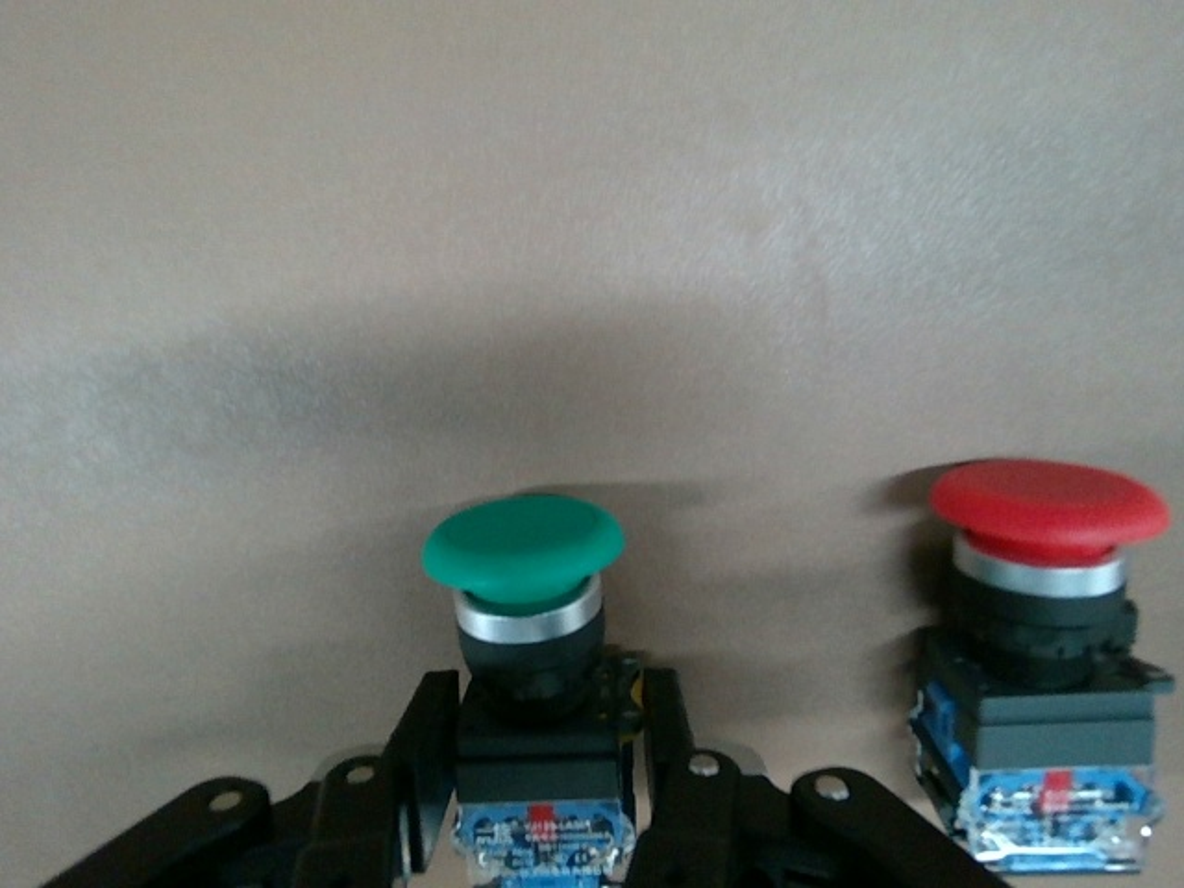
**I'm curious, is the green-capped button at (x=520, y=554) wider than 19 mm? Format: JSON**
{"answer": true}

**Left or right: which way does the red-capped button at (x=1042, y=513) travel to reach the green-capped button at (x=520, y=554) in this shot? Format: JSON**
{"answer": "left"}

